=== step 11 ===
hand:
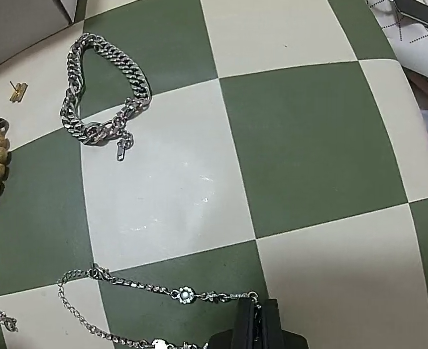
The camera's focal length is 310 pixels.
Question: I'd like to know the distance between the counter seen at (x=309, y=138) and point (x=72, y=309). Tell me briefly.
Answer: 13.6 cm

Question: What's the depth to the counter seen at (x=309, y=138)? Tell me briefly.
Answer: Around 13.4 cm.

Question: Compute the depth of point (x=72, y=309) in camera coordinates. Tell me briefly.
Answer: I'd say 12.5 cm.

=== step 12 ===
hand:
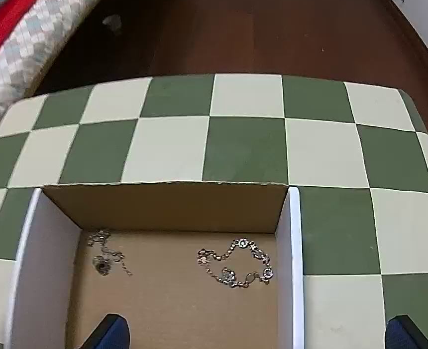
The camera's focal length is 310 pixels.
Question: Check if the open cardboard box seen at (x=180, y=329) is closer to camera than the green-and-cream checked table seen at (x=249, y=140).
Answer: Yes.

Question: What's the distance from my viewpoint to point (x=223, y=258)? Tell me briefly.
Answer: It's roughly 22.4 cm from the lens.

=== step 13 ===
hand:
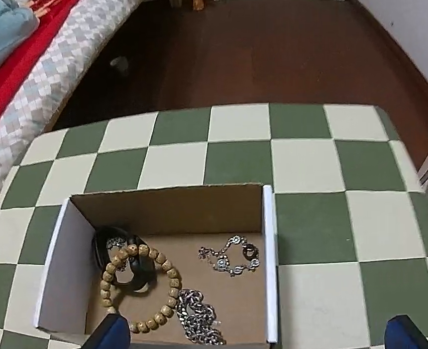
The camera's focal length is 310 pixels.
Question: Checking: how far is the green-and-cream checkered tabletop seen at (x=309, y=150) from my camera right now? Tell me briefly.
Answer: Close to 34.0 cm.

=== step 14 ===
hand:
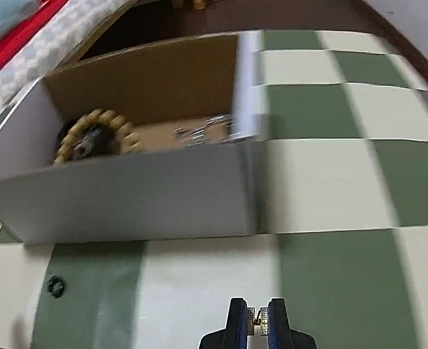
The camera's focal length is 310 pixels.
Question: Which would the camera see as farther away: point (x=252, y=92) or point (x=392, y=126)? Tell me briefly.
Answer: That's point (x=392, y=126).

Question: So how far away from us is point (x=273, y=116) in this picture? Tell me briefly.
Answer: It's about 23.8 cm away.

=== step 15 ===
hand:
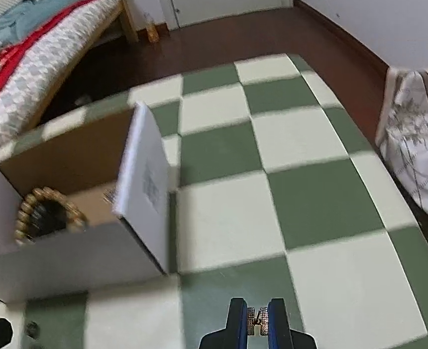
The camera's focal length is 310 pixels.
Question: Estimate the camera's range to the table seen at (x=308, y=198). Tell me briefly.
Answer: 22.1 cm from the camera.

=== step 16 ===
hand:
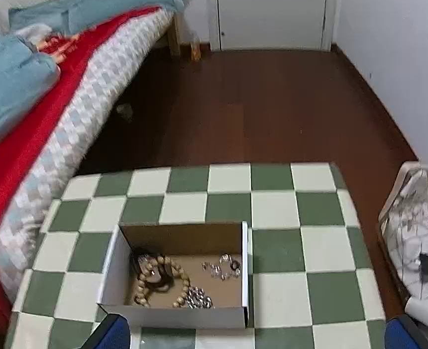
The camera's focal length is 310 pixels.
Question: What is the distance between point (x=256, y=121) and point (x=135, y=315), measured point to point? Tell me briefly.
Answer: Roughly 125.0 cm in a straight line.

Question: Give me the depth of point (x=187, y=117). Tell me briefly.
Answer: Its depth is about 154.6 cm.

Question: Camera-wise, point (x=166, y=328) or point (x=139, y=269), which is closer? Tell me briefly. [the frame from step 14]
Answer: Point (x=166, y=328) is in front.

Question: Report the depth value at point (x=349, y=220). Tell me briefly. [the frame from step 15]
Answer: That's 20.1 cm.

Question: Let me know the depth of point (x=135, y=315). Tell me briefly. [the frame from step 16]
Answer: Approximately 33.0 cm.

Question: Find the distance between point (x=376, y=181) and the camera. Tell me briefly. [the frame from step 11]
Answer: Maybe 12.6 cm.

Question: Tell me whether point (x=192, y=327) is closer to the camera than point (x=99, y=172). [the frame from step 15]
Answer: Yes.

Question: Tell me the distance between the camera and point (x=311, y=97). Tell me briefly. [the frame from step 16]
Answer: Roughly 162.9 cm from the viewpoint.

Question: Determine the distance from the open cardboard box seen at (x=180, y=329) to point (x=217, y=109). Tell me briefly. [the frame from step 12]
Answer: Around 21.0 cm, point to point.

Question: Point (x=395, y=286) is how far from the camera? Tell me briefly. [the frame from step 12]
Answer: The camera is 20.0 cm from point (x=395, y=286).

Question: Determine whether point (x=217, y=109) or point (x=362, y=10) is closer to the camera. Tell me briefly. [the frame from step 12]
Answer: Looks like point (x=217, y=109).

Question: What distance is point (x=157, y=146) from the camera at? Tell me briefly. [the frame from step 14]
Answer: Close to 23.3 cm.

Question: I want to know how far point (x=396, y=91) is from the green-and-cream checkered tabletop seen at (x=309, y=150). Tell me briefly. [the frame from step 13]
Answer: It comes to 106.7 cm.

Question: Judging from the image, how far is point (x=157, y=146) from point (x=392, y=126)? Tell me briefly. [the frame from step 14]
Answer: Estimated: 18.5 cm.

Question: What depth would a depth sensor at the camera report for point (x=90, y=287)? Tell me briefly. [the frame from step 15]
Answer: I'd estimate 20.5 cm.

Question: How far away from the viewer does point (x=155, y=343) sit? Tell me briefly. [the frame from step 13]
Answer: Point (x=155, y=343) sits about 16.7 cm away.

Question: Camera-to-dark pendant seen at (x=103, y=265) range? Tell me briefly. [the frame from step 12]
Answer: The depth is 22.8 cm.

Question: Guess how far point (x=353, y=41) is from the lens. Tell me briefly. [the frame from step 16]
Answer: Point (x=353, y=41) sits about 173.9 cm away.

